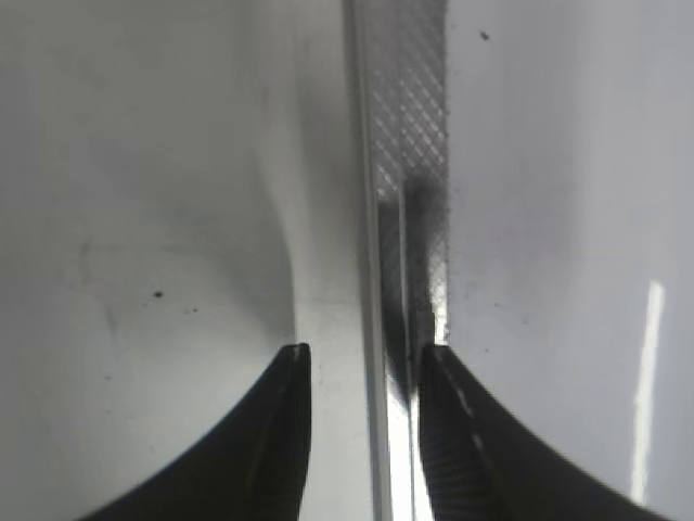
Q: Please tell me the depth of the spot at (184, 333) as seen from the camera. Tell me briefly.
A: Roughly 0.121 m from the viewpoint.
Q: Estimate, in the real 3D scene, the distance from the spot at (445, 357) to the spot at (190, 116). Answer in a sentence.
A: It's about 0.072 m.
Q: Is the frame rail at (407, 162) at less than 0.22 m from the camera? (yes/no)
A: Yes.
